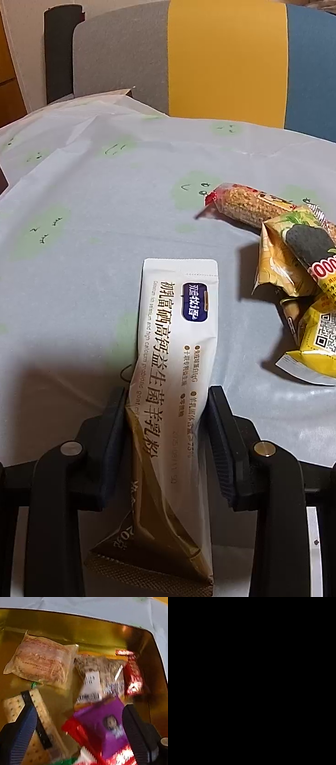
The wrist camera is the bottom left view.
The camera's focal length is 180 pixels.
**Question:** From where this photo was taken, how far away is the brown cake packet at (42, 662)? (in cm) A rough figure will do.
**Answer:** 22 centimeters

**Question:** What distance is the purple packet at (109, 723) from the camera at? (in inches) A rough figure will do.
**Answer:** 7 inches

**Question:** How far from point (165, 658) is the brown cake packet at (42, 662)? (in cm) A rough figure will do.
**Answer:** 23 centimeters

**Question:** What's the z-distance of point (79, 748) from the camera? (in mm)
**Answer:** 196 millimeters

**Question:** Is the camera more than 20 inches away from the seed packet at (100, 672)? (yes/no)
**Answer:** no

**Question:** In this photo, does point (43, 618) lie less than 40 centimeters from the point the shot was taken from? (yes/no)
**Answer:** yes

